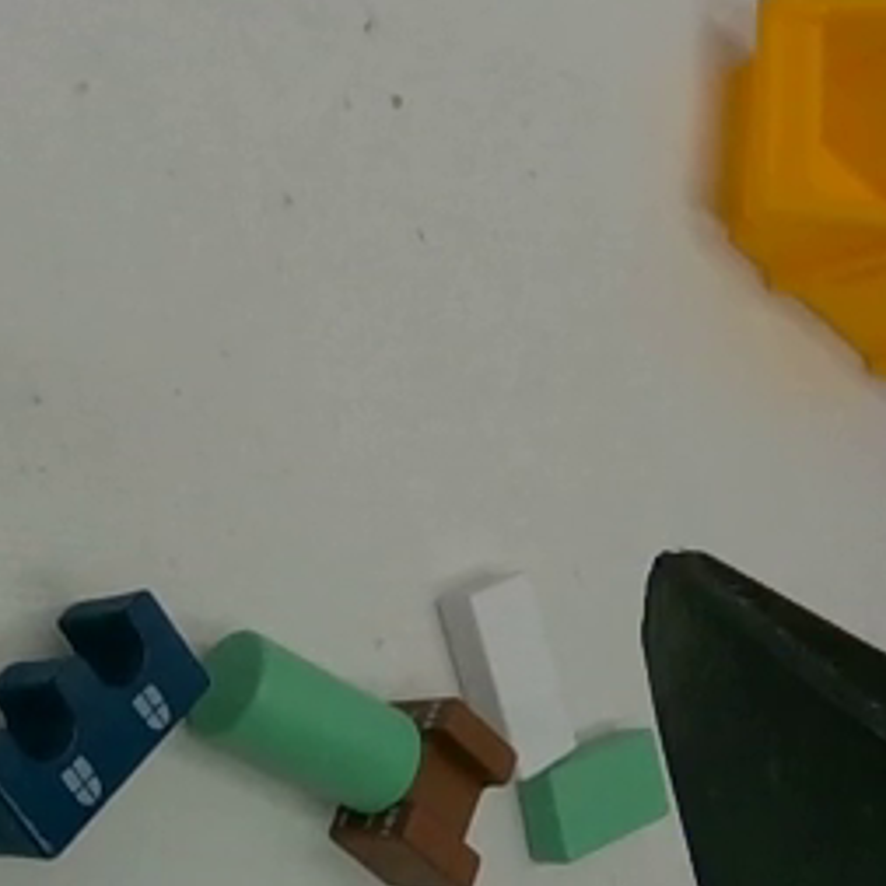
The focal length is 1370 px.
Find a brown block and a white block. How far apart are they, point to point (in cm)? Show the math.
Brown block: at (407, 845), depth ~ 35.9 cm
White block: at (495, 628), depth ~ 42.7 cm
Offset in the image plane ~ 5.7 cm
Depth offset = 42.7 - 35.9 = 6.8 cm
Straight-line distance = sqrt(offset in the image plane**2 + depth offset**2) = sqrt(5.7**2 + 6.8**2) = 8.9 cm
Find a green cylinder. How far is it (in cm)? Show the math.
Position in the image: (278, 709)
Edge pixels: (278, 776), (331, 677)
Apparent size = sqrt((331 - 278)**2 + (776 - 677)**2) = 112 px
True size ~ 2.9 cm
Distance from the camera = focal length * true size / apparent size = 1370 * 2.9 / 112 = 35.5 cm
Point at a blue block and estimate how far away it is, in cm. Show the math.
Position in the image: (19, 786)
Edge pixels: (12, 667), (122, 785)
Apparent size = sqrt((122 - 12)**2 + (785 - 667)**2) = 161 px
True size ~ 3.6 cm
Distance from the camera = focal length * true size / apparent size = 1370 * 3.6 / 161 = 30.6 cm
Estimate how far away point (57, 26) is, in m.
0.372
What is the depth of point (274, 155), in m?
0.418
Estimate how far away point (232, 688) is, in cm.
34.1
